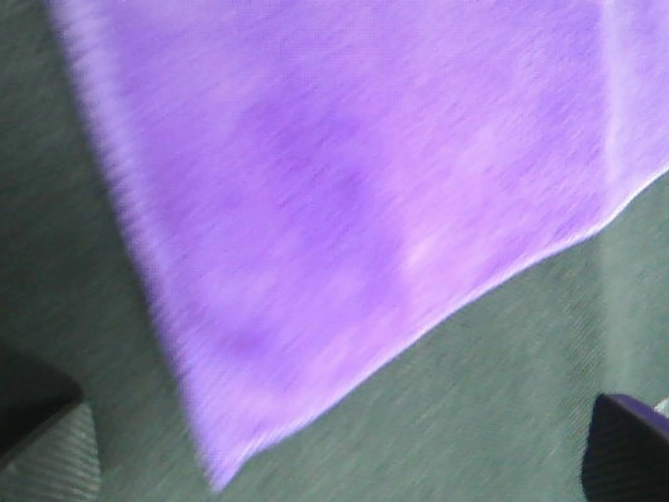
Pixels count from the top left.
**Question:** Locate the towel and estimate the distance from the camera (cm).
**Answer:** (x=355, y=190), 15.3 centimeters

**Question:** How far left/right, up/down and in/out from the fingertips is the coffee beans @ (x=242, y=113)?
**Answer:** Not in this picture.

